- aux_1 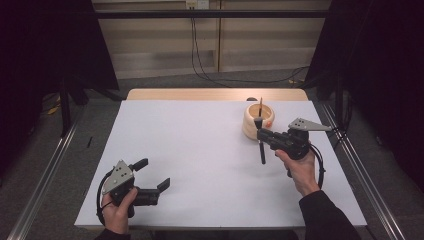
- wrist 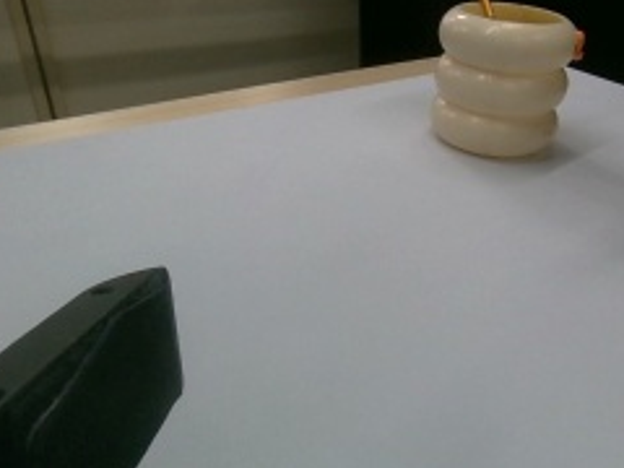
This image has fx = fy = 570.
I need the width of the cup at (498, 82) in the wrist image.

95 millimetres

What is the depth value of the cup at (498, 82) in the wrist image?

399 millimetres

